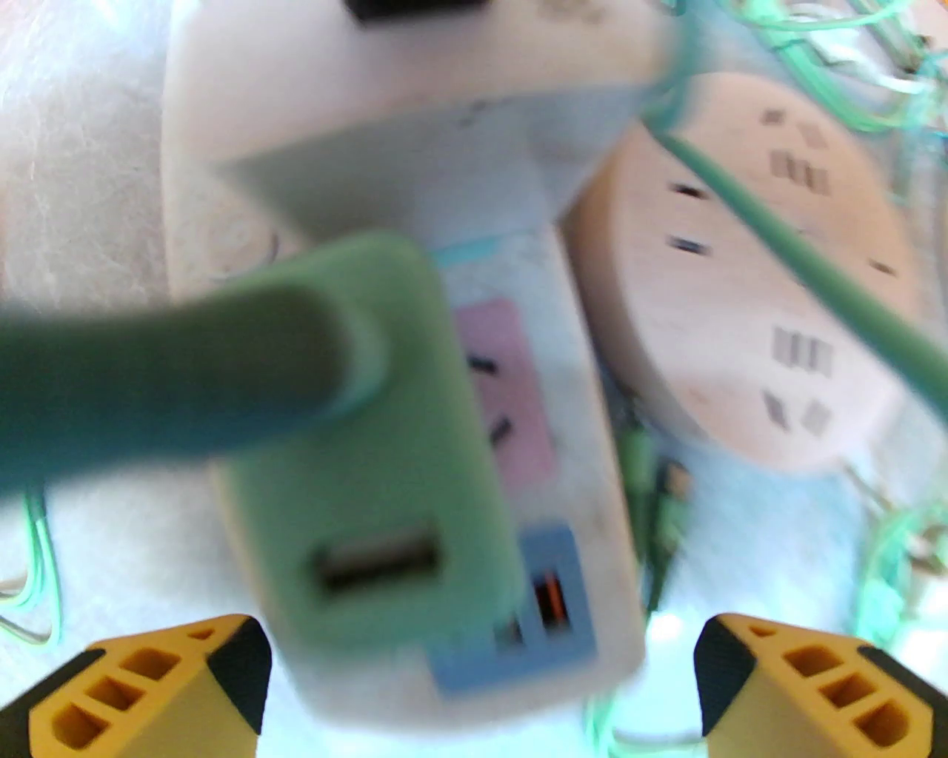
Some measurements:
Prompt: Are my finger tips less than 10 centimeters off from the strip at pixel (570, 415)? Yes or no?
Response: Yes.

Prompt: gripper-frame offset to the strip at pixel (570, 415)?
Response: Right by 2.5 centimeters, up by 3.8 centimeters, forward by 1.7 centimeters.

